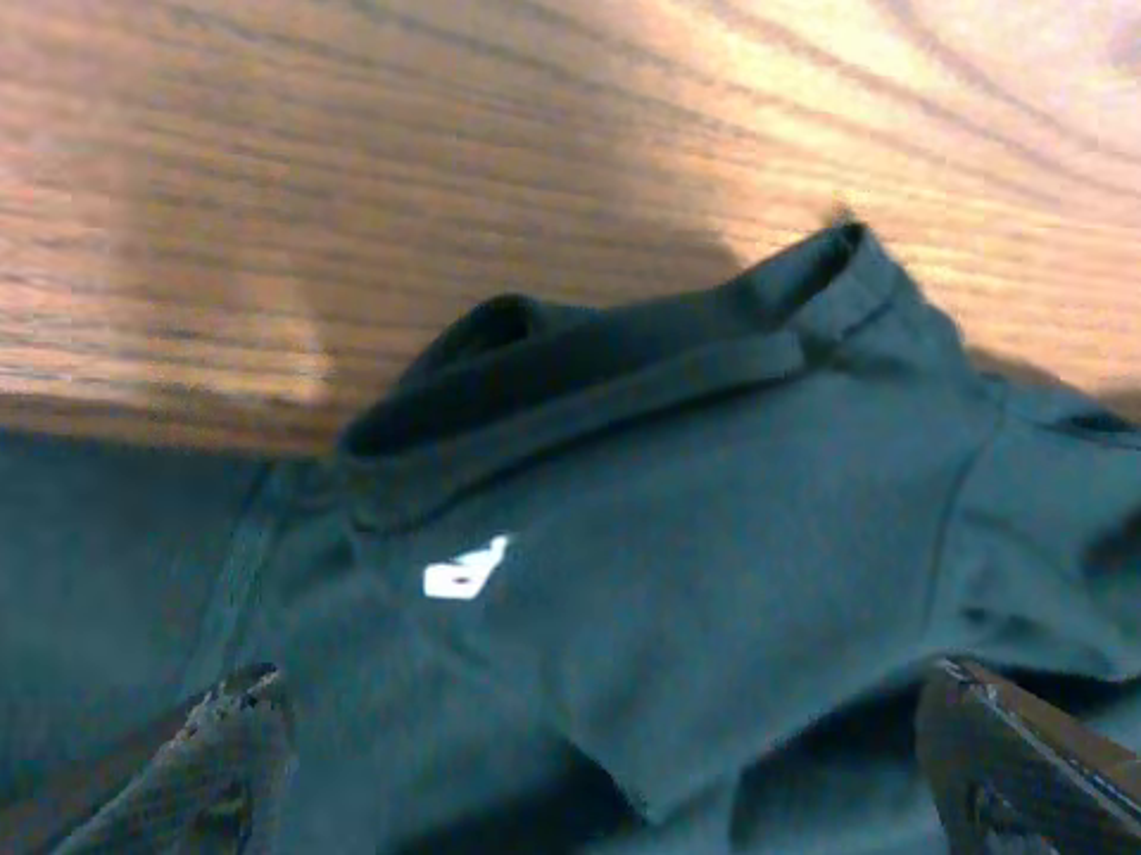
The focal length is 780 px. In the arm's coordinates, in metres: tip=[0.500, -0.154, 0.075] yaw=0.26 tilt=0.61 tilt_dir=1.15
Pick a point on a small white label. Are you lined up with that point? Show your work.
Small white label: at (467, 571)
Spot straight below the gripper: (470, 595)
Error right in the image ≈ -0.001 m
Error up in the image ≈ 0.005 m
Image right, in the arm's axes = (cos(yaw), sin(yaw)) = (cos(0.26), sin(0.26)) = (0.966, 0.257)
Image up, in the arm's axes = (-sin(yaw), cos(yaw)) = (-0.257, 0.966)
Move = error right × image right + error up × image up = -0.001 × (0.966, 0.257) + 0.005 × (-0.257, 0.966) = (-0.002, 0.005) m
Goal = tip + move = (0.500, -0.154) + (-0.002, 0.005) = (0.498, -0.149) m
Distance to move = √((-0.002)² + 0.005²) = 0.005 m
Lined up (within 0.02 m)? 0.005 < 0.02, so yes
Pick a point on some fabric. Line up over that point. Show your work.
Fabric: at (604, 689)
Spot straight below the gripper: (470, 595)
Error right in the image ≈ 0.028 m
Error up in the image ≈ -0.021 m
Image right, in the arm's axes = (cos(yaw), sin(yaw)) = (cos(0.26), sin(0.26)) = (0.966, 0.257)
Image up, in the arm's axes = (-sin(yaw), cos(yaw)) = (-0.257, 0.966)
Move = error right × image right + error up × image up = 0.028 × (0.966, 0.257) + (-0.021) × (-0.257, 0.966) = (0.032, -0.013) m
Goal = tip + move = (0.500, -0.154) + (0.032, -0.013) = (0.532, -0.167) m
Distance to move = √(0.032² + (-0.013)²) = 0.035 m
Lined up before the move (within 0.02 m)? 0.035 ≥ 0.02, so no
